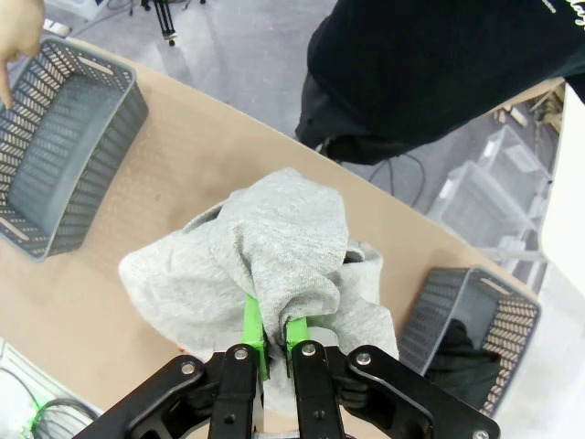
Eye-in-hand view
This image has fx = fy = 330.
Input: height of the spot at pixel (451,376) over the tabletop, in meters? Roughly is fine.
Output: about 0.13 meters
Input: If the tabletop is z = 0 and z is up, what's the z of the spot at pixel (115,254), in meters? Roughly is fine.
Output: about 0.00 meters
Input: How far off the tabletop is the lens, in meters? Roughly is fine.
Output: about 0.54 meters
